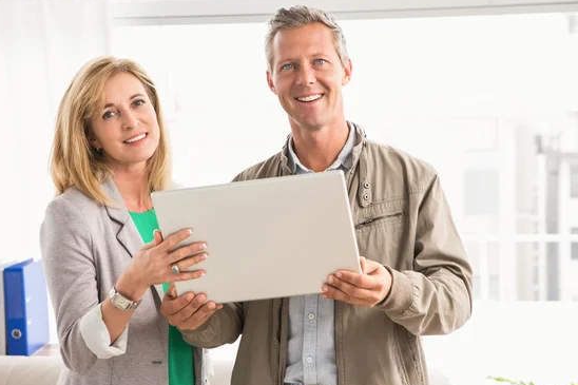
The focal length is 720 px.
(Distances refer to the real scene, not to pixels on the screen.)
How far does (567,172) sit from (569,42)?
0.73 m

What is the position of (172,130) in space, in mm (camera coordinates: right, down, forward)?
(-578, -308, 3587)

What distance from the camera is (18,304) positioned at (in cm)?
302

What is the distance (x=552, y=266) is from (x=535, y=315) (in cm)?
36

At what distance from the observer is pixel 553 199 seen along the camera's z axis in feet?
13.9

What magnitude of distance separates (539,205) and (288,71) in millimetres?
3292

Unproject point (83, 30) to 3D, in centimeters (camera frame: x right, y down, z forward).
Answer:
(-93, -74, 329)

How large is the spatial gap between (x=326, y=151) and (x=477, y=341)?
9.76ft

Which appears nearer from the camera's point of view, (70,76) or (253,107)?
(70,76)

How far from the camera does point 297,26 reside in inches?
66.8

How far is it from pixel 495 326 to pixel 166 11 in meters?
2.92

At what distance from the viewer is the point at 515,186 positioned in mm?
4720

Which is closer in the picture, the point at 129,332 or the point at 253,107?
the point at 129,332

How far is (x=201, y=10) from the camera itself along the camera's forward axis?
135 inches

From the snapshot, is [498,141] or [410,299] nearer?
[410,299]

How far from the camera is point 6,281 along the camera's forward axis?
3.00m

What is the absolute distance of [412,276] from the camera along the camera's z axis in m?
1.51

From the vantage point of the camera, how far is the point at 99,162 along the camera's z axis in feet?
6.03

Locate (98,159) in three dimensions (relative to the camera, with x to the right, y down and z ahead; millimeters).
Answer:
(-489, -84, 1857)

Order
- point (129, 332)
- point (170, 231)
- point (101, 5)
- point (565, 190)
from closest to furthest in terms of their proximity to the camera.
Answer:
point (170, 231) < point (129, 332) < point (101, 5) < point (565, 190)

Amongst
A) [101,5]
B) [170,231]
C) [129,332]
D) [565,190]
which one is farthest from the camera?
[565,190]

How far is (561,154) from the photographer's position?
414cm

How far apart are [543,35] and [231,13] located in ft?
5.82
